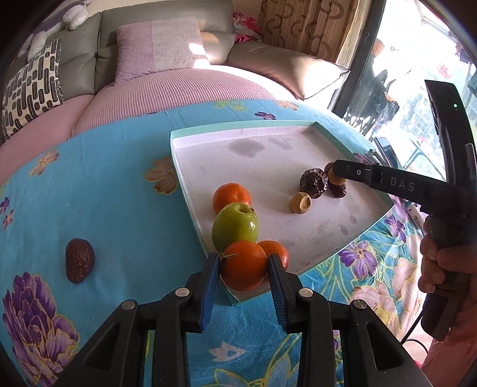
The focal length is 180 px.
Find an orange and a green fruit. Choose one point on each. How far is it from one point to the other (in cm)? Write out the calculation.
Orange: at (231, 192), depth ≈ 17.4 cm
Green fruit: at (235, 222), depth ≈ 13.8 cm
Offset in the image plane ≈ 2.7 cm
Depth offset = 17.4 - 13.8 = 3.6 cm
Distance = sqrt(offset in the image plane^2 + depth offset^2) = sqrt(2.7^2 + 3.6^2) = 4.5 cm
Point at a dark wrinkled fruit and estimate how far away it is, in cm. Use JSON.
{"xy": [313, 182], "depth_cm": 21.1}
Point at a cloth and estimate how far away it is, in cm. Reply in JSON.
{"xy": [86, 188], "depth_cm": 18.6}
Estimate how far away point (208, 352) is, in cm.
11.6
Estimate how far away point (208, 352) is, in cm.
11.6
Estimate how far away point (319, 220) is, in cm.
21.7
